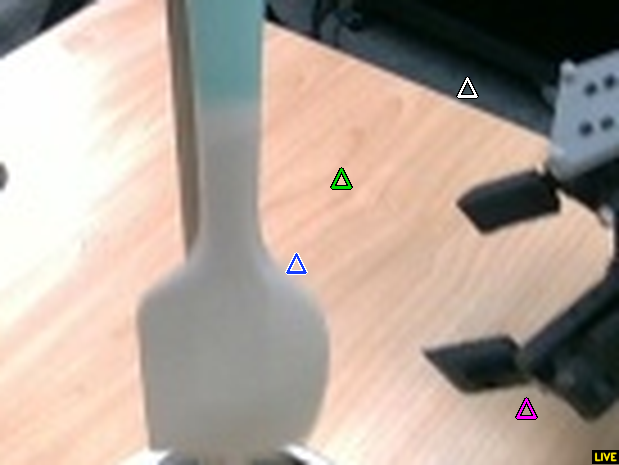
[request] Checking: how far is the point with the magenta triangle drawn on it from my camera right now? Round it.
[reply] 48 cm
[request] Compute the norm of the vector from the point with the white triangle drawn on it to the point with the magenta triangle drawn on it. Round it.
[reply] 133 cm
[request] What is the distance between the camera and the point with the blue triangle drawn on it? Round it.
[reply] 53 cm
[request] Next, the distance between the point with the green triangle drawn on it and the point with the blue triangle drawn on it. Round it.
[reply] 7 cm
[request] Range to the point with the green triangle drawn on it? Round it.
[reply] 58 cm
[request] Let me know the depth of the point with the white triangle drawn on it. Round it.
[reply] 176 cm
